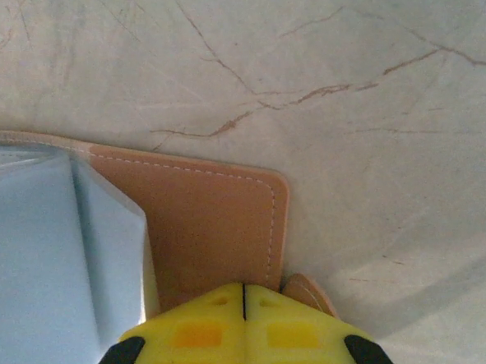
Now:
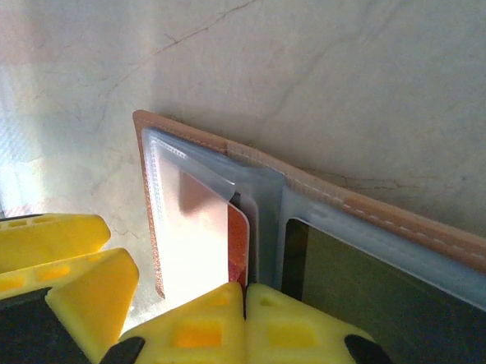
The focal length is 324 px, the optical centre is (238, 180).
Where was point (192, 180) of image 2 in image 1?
out of view
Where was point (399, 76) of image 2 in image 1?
[86, 115]
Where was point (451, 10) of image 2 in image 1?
[95, 70]
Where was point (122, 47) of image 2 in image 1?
out of view
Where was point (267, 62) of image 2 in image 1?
[4, 111]
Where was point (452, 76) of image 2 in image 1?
[112, 113]
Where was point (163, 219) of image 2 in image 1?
out of view
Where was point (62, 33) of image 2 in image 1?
out of view
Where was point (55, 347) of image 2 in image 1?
out of view
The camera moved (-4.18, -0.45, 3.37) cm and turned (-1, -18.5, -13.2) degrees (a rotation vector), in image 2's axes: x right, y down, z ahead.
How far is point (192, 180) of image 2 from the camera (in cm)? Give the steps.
Match in image 1: out of view, so can't triangulate
Estimated depth ≈ 10.5 cm
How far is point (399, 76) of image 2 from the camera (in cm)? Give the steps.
Match in image 1: (86, 115)
Lens distortion: small
Corrected for the turn = (86, 115) rotated by (1, 18.5, 13.2) degrees = (217, 96)
Parallax in x = 217 − 399 = -182 px
Pixels from centre = 217 − 238 = -21 px
Depth = (focal length × move right − pixels from centre × move ahead) / parallax = (324 × (-4.18) − (-21) × 3.37) / (-182) = (-1354.32 − (-70.77)) / (-182) = -1283.55 / (-182) = 7.1 cm
